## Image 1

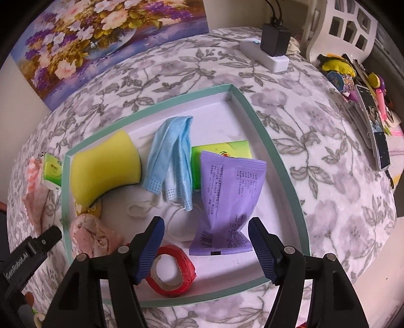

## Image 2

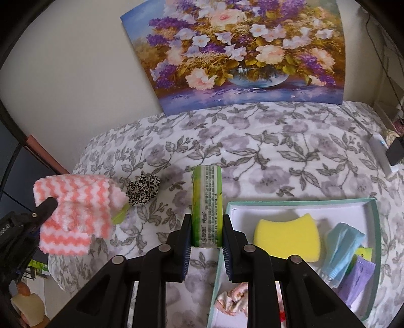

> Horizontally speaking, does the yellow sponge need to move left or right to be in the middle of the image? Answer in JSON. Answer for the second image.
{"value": "left"}
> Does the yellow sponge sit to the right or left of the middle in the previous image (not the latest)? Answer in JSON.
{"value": "left"}
